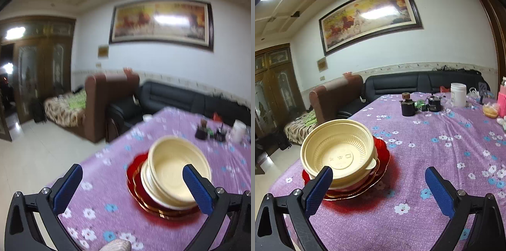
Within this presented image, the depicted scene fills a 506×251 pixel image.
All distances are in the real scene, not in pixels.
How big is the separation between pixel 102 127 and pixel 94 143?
0.27 m

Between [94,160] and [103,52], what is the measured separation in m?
2.51

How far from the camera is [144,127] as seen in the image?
514 mm

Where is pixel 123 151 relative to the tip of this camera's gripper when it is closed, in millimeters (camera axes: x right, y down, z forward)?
(-15, 39, 230)

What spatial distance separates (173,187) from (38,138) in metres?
2.21

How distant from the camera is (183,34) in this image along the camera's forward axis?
1.26 m

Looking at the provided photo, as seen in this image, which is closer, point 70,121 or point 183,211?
point 183,211

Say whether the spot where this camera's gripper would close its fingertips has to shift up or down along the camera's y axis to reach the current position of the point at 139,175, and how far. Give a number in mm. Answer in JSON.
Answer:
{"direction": "down", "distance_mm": 65}

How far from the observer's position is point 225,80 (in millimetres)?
1192

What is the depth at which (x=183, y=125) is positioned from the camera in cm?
57.0

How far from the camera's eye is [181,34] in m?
1.28

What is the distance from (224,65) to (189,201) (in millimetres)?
1928

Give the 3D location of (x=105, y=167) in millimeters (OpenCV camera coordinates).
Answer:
(-52, 108, 292)

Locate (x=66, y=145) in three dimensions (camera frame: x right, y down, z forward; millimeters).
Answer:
(-861, 281, 1559)

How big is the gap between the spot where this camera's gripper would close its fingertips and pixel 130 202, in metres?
0.14

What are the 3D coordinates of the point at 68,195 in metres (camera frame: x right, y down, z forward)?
(-0.045, 0.054, 0.073)

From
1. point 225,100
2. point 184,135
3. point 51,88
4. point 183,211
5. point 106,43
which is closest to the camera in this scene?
point 183,211

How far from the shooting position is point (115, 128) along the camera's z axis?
4.971 feet

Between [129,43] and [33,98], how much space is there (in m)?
2.46

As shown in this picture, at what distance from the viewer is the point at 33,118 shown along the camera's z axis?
2237 mm

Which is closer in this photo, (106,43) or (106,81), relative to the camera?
(106,81)

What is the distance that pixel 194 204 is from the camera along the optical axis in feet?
0.48

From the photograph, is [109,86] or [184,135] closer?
[184,135]

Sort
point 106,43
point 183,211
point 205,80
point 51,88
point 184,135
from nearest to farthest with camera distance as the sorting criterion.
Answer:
1. point 183,211
2. point 184,135
3. point 205,80
4. point 106,43
5. point 51,88

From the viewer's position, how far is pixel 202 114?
131.4 centimetres

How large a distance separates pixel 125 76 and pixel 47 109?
1740mm

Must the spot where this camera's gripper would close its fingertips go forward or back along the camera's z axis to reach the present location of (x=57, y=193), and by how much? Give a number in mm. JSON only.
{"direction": "back", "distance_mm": 68}
